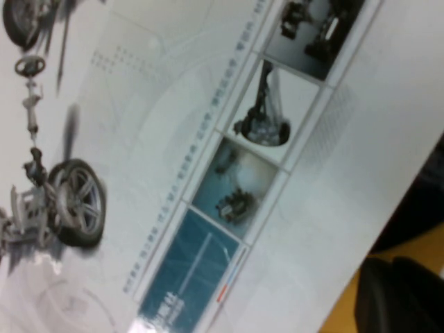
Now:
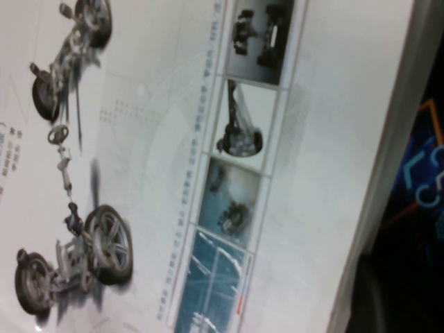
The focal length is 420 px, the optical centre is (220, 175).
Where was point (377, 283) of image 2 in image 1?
on the gripper
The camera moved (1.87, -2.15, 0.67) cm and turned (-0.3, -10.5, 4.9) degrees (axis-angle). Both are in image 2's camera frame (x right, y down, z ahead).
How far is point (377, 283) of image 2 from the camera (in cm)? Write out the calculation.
In image 1: it moves with the camera, so can't triangulate
Depth: about 9.9 cm
